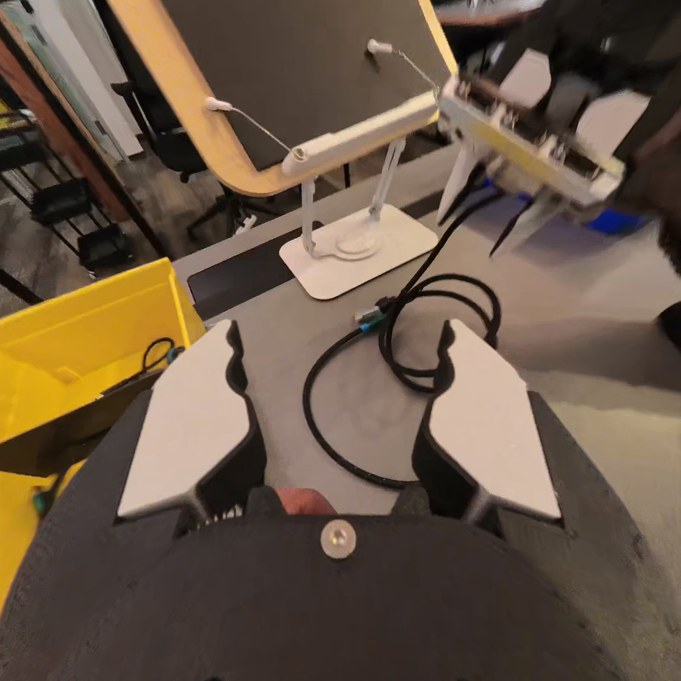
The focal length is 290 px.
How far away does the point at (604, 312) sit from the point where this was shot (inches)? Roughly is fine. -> Relative to the camera, the point at (604, 312) sits at a depth of 13 inches.
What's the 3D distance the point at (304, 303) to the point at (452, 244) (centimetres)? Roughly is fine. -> The distance separating the point at (304, 303) and the point at (452, 244) is roughly 25 centimetres.
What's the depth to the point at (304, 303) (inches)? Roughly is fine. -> From the lens, the point at (304, 303) is about 16 inches away.
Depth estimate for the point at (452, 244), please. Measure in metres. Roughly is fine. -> The point at (452, 244) appears at a camera distance of 0.44 metres.
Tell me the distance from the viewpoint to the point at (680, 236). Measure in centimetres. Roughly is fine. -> The point at (680, 236) is at a depth of 22 centimetres.
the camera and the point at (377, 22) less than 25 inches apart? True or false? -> True.
